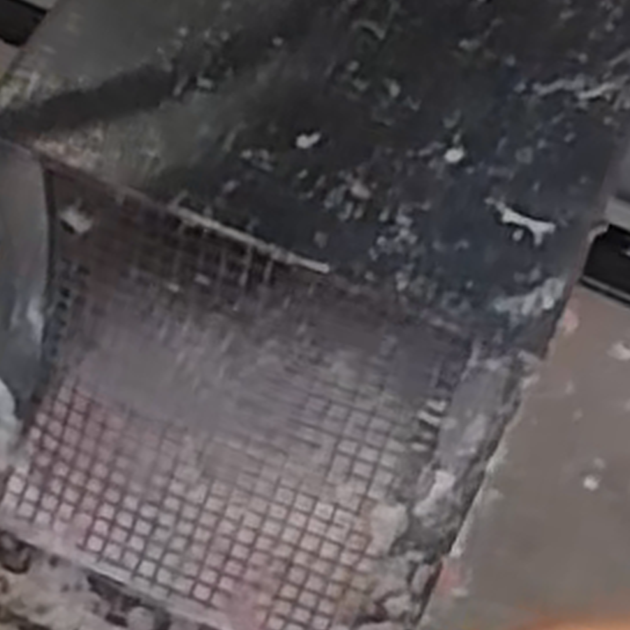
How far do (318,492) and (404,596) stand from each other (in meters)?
0.022

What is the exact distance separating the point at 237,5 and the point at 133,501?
0.279ft

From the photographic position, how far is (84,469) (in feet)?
0.732

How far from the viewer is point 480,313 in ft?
0.544

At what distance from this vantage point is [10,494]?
0.227 metres

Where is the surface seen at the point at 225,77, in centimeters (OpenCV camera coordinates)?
(-1.2, -3.3, 18.4)

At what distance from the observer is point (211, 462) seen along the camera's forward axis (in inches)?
8.35

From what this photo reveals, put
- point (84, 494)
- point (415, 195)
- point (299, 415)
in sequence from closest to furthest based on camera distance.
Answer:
point (415, 195), point (299, 415), point (84, 494)

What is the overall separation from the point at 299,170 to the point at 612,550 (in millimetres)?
110

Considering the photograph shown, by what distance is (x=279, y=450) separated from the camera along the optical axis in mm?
208

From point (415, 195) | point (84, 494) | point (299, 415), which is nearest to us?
point (415, 195)

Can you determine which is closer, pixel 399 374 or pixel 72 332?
pixel 399 374

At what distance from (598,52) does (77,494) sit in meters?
0.112

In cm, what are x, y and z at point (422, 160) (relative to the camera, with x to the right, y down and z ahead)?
(1.5, -2.1, 17.8)

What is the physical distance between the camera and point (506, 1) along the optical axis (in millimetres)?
196

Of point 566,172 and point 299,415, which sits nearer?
point 566,172

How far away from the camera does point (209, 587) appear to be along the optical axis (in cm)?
22.1

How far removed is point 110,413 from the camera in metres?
0.217

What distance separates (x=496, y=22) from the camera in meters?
0.193

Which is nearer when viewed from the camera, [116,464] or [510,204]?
[510,204]

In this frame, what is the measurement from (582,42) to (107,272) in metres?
0.078

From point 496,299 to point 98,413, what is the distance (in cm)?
8.0

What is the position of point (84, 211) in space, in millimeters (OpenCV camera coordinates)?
(-34, -15, 193)
